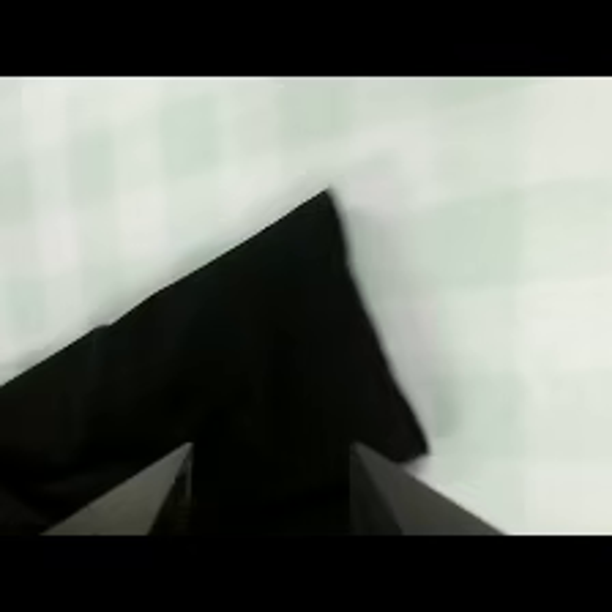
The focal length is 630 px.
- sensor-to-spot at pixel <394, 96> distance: 0.296 metres
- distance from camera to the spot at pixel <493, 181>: 0.278 metres
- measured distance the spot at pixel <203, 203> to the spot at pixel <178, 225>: 0.023 metres
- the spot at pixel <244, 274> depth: 0.328 metres
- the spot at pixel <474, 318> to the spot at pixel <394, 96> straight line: 0.111 metres
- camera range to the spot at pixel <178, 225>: 0.377 metres
